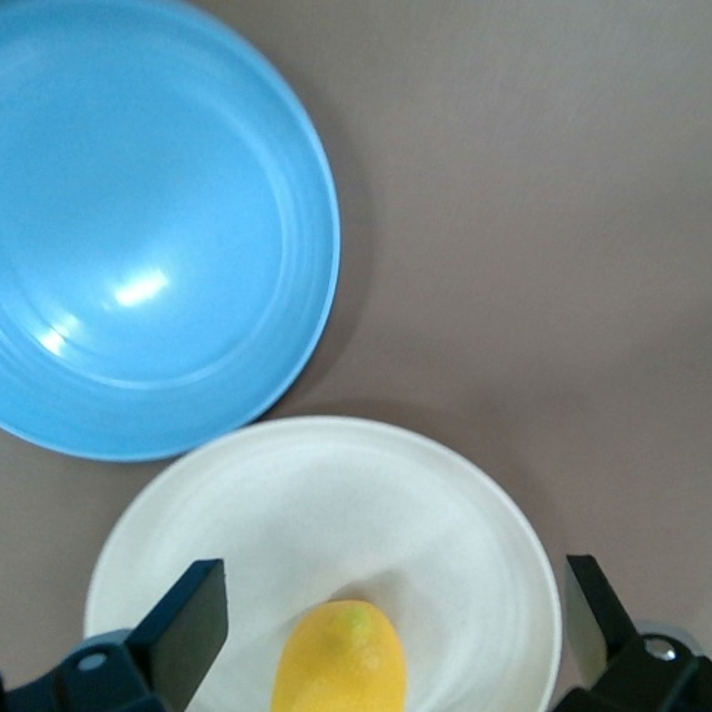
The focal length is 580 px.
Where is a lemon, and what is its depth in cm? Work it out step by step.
Position in the image: (343, 660)
Edges: (281, 655), (404, 655)
Apparent size = 404 - 281 = 123 px
Real size ≈ 5.6 cm
Depth = focal length * real size / apparent size = 580 * 5.6 / 123 = 26.4 cm
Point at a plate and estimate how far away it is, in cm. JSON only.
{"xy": [447, 518], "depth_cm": 27.8}
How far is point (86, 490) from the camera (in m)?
0.290
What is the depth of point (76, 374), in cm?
27.0
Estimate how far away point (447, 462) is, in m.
0.271
